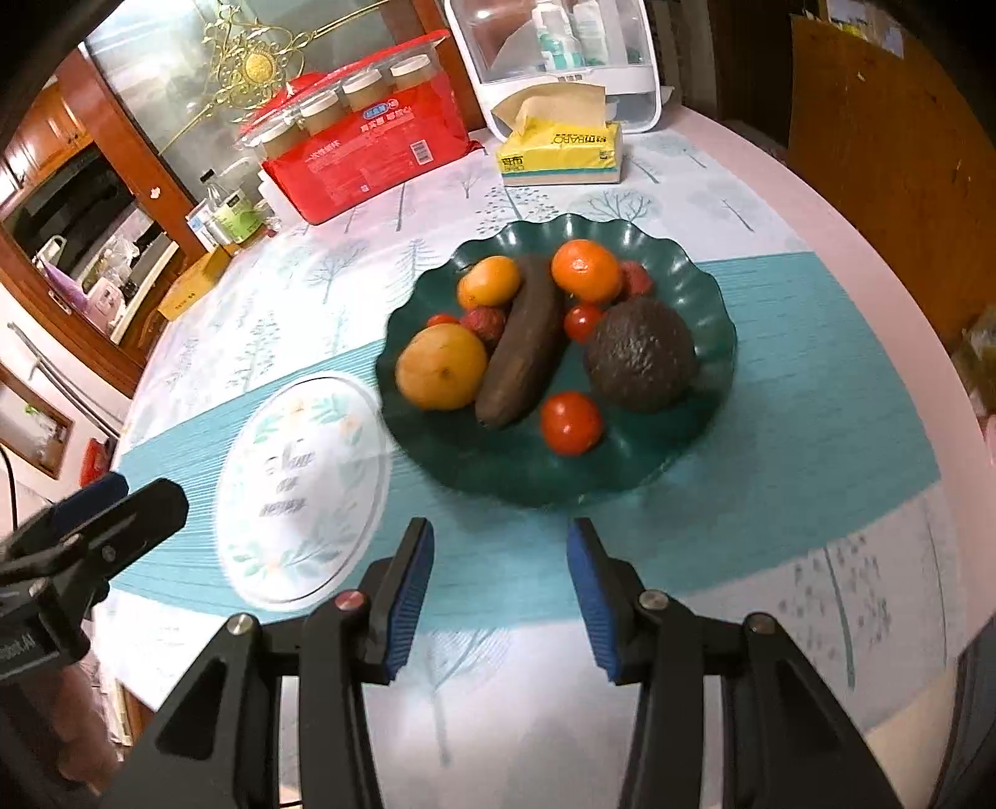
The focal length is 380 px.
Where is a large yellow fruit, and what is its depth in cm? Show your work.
Position in the image: (442, 368)
Opposite edges: (415, 405), (471, 331)
Size in pixels = √((471 - 415)² + (405 - 331)²) = 93 px
Actual size ≈ 5.5 cm
Distance from the camera = focal length · actual size / size in pixels = 380 · 5.5 / 93 = 22.5 cm
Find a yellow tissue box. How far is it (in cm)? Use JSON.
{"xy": [560, 152], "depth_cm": 31.7}
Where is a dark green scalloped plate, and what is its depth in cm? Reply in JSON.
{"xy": [710, 324], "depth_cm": 20.5}
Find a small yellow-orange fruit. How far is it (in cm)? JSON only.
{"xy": [489, 280], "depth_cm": 22.4}
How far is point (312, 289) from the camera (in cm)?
38.8
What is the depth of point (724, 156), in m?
0.33
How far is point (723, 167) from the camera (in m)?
0.32
